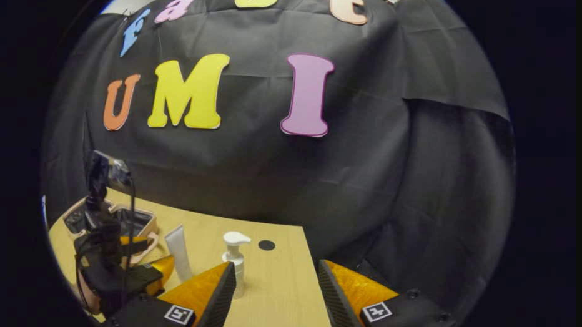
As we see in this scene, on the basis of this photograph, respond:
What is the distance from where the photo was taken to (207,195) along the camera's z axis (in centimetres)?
73.4

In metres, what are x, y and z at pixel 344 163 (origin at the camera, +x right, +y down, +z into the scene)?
(0.200, -0.006, 0.752)

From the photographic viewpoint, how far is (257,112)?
2.224 ft

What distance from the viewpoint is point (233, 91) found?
659 millimetres

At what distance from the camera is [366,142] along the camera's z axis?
749 mm

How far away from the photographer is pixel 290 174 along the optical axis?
0.739 m

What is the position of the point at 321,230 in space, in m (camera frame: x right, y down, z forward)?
(0.134, 0.311, 0.806)

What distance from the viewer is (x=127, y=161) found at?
68.2 centimetres

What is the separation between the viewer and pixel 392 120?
2.465 ft

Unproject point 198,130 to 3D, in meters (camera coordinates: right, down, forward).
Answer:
(-0.329, -0.147, 0.682)

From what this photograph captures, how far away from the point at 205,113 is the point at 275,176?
364 mm

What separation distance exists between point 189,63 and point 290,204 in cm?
73.7

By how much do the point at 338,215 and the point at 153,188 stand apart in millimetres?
784

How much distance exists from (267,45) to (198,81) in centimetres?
28.7

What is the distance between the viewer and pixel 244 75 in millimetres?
649

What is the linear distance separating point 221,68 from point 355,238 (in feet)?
3.124

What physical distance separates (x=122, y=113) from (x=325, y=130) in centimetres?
84.2

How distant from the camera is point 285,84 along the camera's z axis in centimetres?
66.4
